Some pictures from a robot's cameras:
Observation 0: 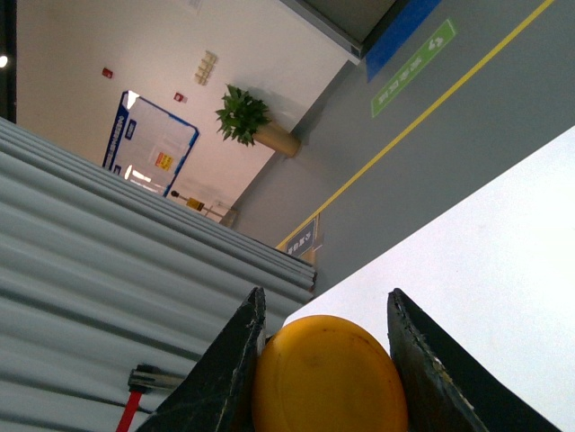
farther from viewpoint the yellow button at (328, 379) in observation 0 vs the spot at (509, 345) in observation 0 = spot at (509, 345) in observation 0
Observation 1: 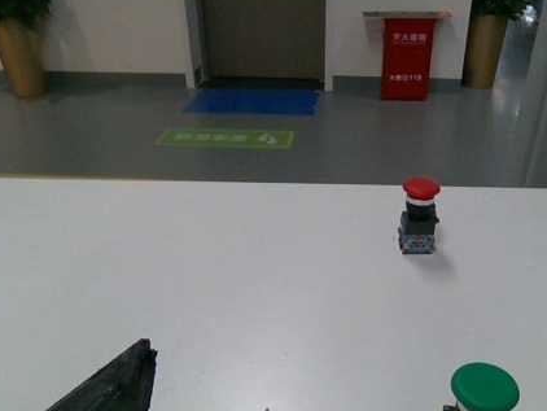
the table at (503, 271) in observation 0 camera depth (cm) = 41
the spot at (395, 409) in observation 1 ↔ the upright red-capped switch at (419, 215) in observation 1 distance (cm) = 22
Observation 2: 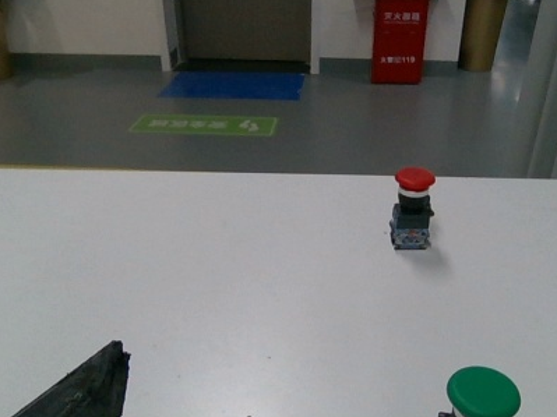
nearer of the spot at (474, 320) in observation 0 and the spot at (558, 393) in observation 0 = spot at (558, 393) in observation 0
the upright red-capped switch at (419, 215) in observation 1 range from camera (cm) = 52
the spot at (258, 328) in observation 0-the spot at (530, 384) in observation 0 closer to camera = spot at (258, 328) in observation 0
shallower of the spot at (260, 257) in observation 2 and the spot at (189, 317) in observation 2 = spot at (189, 317) in observation 2
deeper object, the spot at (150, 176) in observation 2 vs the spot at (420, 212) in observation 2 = spot at (150, 176) in observation 2
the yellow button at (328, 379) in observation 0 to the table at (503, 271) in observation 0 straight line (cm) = 42
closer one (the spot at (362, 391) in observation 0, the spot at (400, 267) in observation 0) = spot at (362, 391) in observation 0
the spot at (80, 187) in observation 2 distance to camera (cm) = 68
